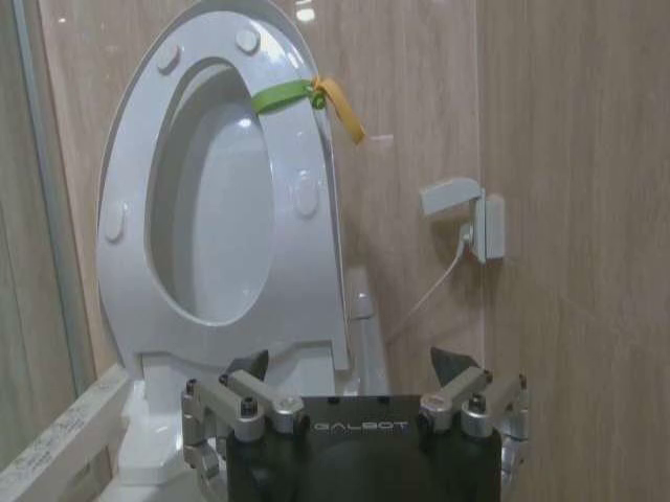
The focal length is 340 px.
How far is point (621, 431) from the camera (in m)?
0.357
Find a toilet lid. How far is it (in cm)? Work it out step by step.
Location: (220, 269)
Endpoints: (100, 197), (333, 180)
Apparent span = sqrt((333 - 100)^2 + (197 - 180)^2) = 234 px
Actual span: about 35.6 cm
Depth = focal length * actual span / apparent span = 340 * 35.6 / 234 = 51.7 cm
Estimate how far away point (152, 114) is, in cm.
51.9
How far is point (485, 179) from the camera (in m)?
0.764
